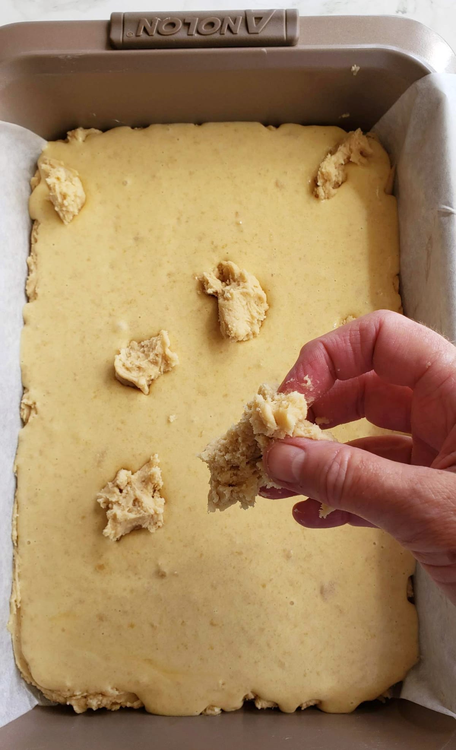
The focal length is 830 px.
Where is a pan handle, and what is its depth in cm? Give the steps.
Position in the image: (204, 29)
Edges: (110, 30), (298, 27)
Size in the image = sqrt((298 - 110)^2 + (30 - 27)^2) = 188 px
Real size: about 10.0 cm
Depth = focal length * real size / size in the image = 830 * 10.0 / 188 = 44.1 cm
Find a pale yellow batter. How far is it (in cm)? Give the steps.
Position in the image: (97, 424)
Edges: (197, 127), (197, 712)
Size in the image = 712 - 127 = 585 px
Real size: about 31.6 cm
Depth = focal length * real size / size in the image = 830 * 31.6 / 585 = 44.8 cm
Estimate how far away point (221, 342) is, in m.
0.459
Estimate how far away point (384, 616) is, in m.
0.436
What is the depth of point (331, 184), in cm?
47.5
